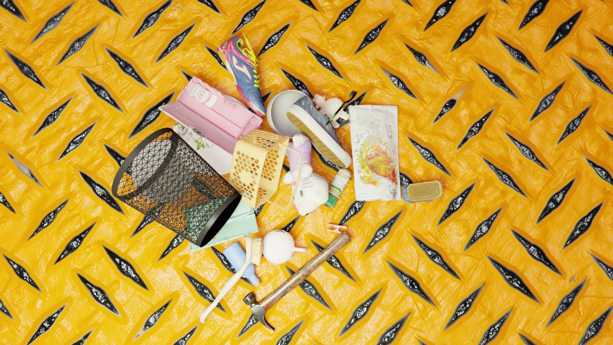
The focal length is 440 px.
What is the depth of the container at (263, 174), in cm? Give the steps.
Opposite edges: (272, 132), (253, 208)
Actual size ~ 20.3 cm
Size in pixels = sqrt((272 - 253)**2 + (208 - 132)**2) = 78 px
Depth = focal length * actual size / size in pixels = 440 * 20.3 / 78 = 114.5 cm
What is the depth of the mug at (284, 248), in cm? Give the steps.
Opposite edges: (262, 249), (306, 249)
Actual size ~ 11.8 cm
Size in pixels = 306 - 262 = 44 px
Depth = focal length * actual size / size in pixels = 440 * 11.8 / 44 = 118.0 cm
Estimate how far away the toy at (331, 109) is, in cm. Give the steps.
Opposite edges: (313, 98), (339, 126)
Actual size ~ 10.6 cm
Size in pixels = sqrt((339 - 313)**2 + (126 - 98)**2) = 38 px
Depth = focal length * actual size / size in pixels = 440 * 10.6 / 38 = 122.7 cm
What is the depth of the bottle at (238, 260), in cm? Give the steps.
Opposite edges: (229, 246), (257, 285)
Actual size ~ 13.0 cm
Size in pixels = sqrt((257 - 229)**2 + (285 - 246)**2) = 48 px
Depth = focal length * actual size / size in pixels = 440 * 13.0 / 48 = 119.2 cm
